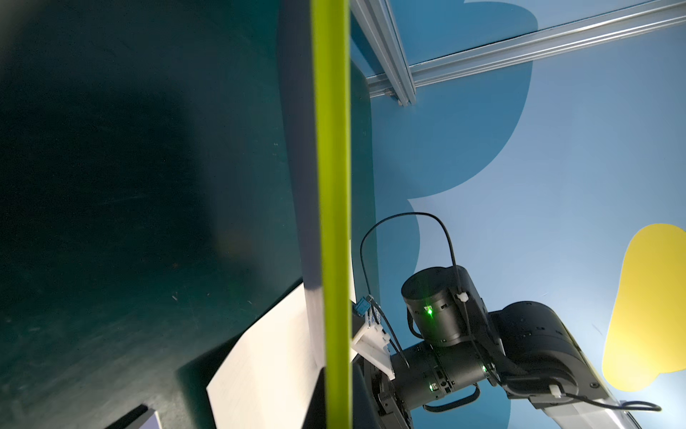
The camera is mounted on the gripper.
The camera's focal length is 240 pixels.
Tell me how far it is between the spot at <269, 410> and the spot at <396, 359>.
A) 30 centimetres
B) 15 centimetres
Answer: B) 15 centimetres
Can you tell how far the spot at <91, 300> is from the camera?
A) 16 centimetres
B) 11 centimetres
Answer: B) 11 centimetres
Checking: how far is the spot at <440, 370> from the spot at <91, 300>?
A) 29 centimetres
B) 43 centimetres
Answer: A) 29 centimetres
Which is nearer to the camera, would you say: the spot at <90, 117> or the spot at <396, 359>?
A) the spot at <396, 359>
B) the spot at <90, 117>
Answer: B) the spot at <90, 117>
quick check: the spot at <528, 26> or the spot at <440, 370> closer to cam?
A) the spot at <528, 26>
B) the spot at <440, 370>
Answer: B) the spot at <440, 370>
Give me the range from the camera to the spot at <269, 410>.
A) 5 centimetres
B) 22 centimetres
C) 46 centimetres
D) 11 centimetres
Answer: B) 22 centimetres
